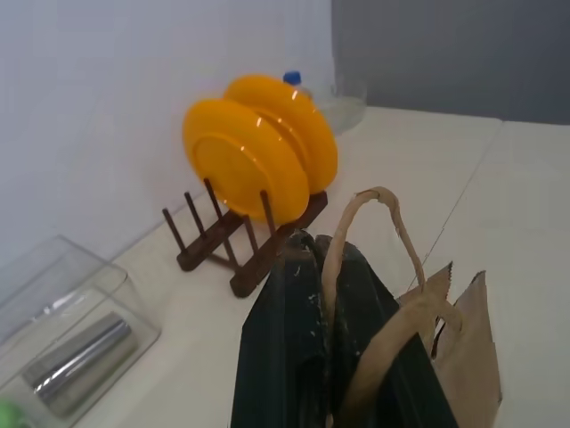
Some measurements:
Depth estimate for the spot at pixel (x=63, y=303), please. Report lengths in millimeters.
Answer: Maybe 465 mm.
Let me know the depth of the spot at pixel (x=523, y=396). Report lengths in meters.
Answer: Roughly 0.272 m.
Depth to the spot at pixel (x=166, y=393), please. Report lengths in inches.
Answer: 13.3 in from the camera.
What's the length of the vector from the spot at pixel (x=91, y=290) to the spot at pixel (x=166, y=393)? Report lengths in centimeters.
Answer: 21.1 cm
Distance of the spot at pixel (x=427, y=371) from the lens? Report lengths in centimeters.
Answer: The camera is 5.9 cm from the spot at pixel (x=427, y=371).
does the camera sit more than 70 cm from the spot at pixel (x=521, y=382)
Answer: no
